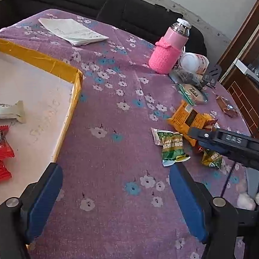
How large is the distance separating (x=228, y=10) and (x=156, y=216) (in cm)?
204.1

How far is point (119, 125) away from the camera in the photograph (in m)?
0.318

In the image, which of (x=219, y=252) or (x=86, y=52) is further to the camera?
(x=86, y=52)

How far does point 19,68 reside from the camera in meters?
0.274

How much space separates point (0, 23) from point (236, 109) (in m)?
1.490

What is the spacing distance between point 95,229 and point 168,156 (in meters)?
0.176

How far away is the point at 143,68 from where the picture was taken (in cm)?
50.1

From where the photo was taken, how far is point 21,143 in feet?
0.671

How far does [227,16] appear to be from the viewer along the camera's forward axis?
1463 millimetres

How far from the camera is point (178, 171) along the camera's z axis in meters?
0.099

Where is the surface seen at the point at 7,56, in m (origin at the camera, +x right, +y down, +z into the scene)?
(-0.223, -0.131, 0.265)

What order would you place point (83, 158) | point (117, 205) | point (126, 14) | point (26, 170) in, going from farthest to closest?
point (126, 14)
point (83, 158)
point (117, 205)
point (26, 170)

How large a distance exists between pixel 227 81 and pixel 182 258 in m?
1.600

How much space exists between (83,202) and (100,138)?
109mm

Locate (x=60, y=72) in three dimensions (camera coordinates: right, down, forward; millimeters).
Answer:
(-120, -100, 299)

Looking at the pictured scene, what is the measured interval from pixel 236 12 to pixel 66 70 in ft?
6.642

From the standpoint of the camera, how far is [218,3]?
1.370 m

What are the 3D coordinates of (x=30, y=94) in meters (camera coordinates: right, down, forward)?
(-0.158, -0.055, 0.260)

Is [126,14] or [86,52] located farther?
[126,14]

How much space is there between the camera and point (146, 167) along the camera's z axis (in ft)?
0.931

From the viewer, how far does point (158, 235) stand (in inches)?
8.37

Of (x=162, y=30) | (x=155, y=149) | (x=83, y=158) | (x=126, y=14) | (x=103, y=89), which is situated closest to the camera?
(x=83, y=158)

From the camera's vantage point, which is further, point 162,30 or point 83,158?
point 162,30
